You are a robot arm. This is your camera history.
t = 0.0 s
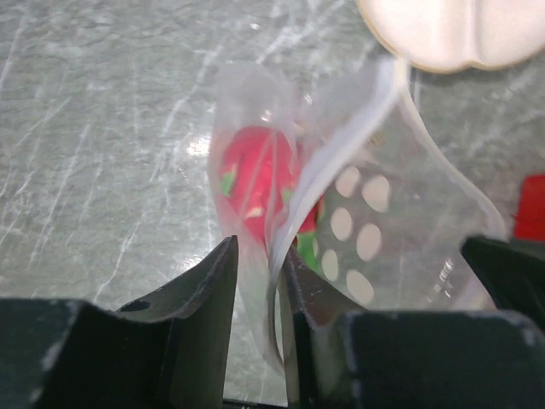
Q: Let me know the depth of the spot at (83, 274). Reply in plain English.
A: That's 40.4cm.
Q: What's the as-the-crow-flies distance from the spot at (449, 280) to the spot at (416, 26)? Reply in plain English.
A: approx 26.6cm
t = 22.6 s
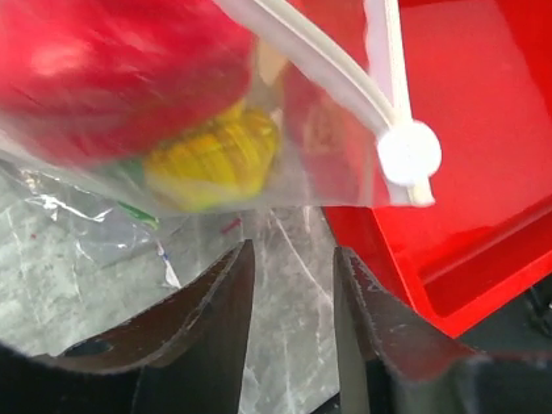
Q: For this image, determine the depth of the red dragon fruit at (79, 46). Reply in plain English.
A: I'd say 15.3cm.
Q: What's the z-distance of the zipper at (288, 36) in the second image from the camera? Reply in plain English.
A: About 12.4cm from the camera.
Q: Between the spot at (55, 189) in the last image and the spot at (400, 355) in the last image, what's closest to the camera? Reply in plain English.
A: The spot at (400, 355) in the last image is in front.
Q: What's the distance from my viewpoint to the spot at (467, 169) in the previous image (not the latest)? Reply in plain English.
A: It's 34.8cm away.
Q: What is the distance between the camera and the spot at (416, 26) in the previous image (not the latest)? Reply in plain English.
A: It's about 33.2cm away.
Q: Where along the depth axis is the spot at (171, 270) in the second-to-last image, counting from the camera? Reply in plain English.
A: The depth is 39.1cm.
